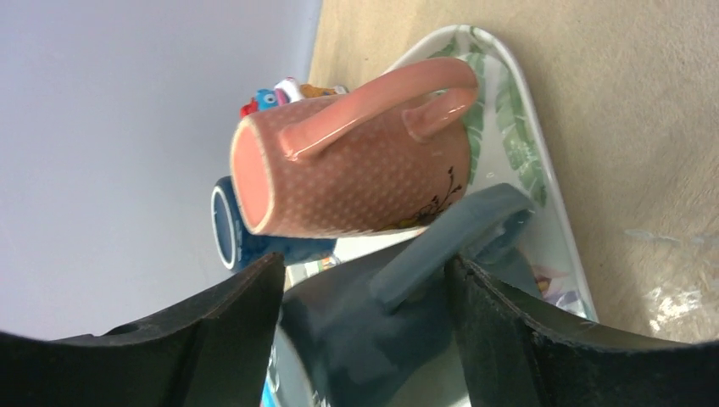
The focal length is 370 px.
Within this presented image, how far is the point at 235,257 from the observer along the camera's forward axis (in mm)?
287

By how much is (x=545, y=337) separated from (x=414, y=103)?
125 millimetres

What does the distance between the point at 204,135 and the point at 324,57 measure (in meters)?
0.143

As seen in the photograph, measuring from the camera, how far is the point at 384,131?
159mm

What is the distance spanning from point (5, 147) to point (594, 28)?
1.242ft

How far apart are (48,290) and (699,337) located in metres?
0.506

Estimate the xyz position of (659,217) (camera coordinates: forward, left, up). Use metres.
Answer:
(0.132, -0.106, -0.003)

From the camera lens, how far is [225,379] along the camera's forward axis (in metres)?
0.087

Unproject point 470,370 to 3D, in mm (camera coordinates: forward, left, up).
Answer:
(107, -30, -48)

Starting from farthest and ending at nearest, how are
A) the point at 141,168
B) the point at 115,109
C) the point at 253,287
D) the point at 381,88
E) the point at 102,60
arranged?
the point at 141,168 > the point at 115,109 > the point at 102,60 > the point at 381,88 > the point at 253,287

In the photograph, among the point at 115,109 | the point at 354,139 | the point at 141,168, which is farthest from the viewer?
the point at 141,168

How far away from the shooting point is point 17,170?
0.931ft

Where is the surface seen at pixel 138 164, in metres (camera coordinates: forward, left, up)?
(0.335, 0.209, 0.041)

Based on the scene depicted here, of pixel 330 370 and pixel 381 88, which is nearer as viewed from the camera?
pixel 330 370

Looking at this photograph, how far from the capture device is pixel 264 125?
151 millimetres

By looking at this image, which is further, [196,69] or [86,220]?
[86,220]

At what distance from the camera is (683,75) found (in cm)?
12.0

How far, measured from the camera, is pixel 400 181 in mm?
166

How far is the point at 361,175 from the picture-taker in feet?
0.512

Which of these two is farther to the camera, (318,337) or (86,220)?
(86,220)

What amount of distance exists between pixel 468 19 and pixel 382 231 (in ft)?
0.373

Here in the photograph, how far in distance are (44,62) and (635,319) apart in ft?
1.221

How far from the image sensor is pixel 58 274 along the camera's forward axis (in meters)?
0.365
